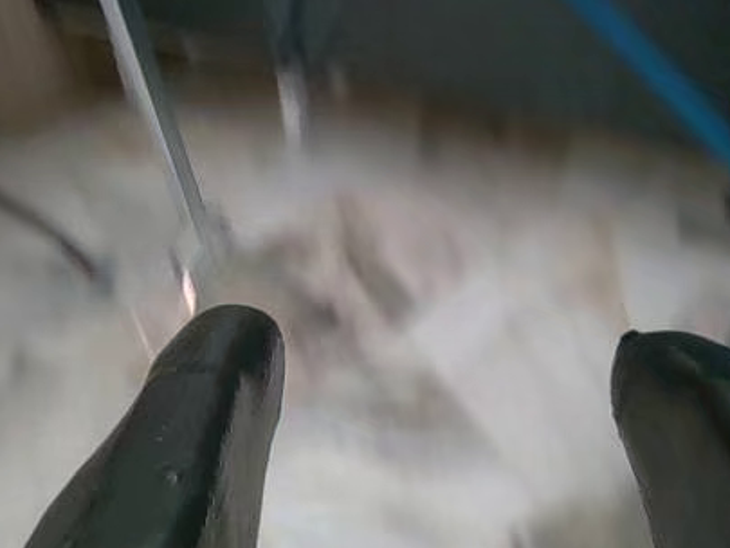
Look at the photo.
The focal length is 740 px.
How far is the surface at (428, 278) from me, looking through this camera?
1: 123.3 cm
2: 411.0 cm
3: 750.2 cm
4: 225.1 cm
1
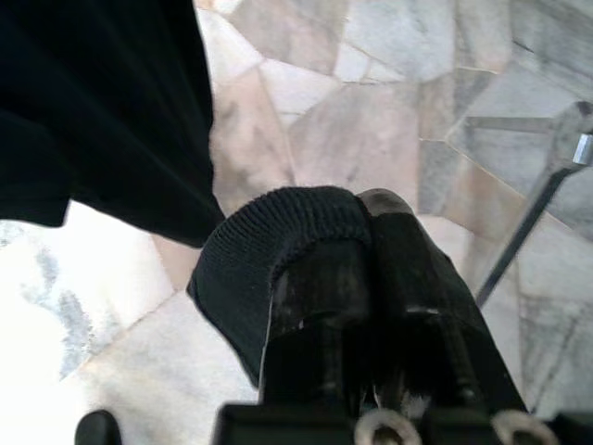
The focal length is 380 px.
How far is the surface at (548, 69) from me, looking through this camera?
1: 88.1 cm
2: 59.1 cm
1
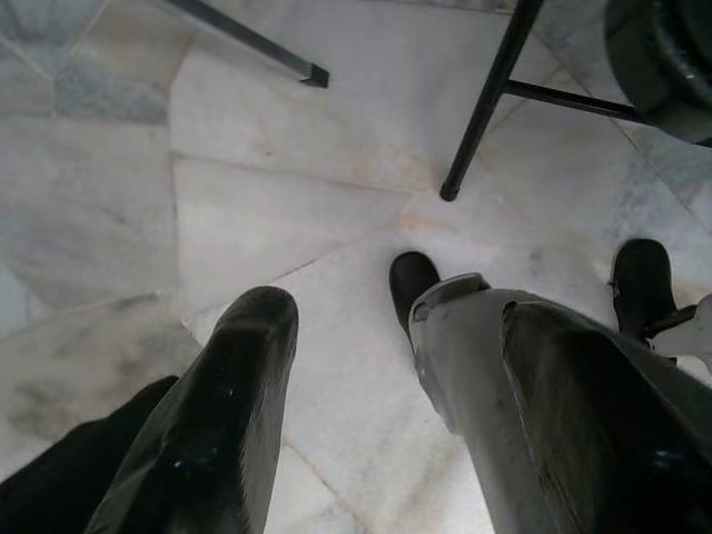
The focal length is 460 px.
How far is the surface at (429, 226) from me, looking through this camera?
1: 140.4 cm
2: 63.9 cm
2
